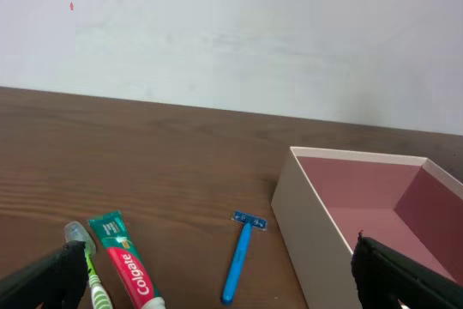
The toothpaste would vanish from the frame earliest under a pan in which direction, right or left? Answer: right
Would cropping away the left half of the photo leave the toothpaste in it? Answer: no
